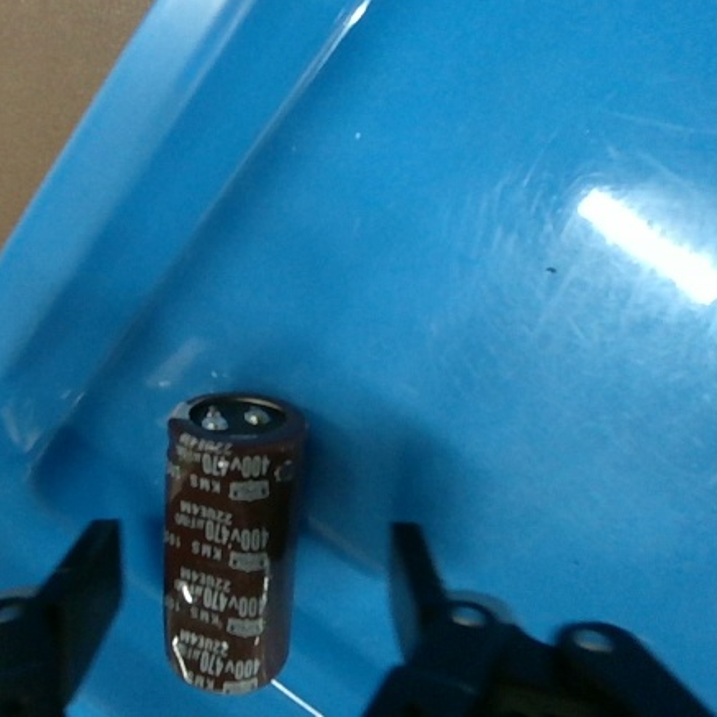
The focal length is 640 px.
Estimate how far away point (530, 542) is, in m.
0.150
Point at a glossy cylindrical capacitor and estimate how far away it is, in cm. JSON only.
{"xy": [235, 445], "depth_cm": 12.5}
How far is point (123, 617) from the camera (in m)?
0.159
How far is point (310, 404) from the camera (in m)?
0.149
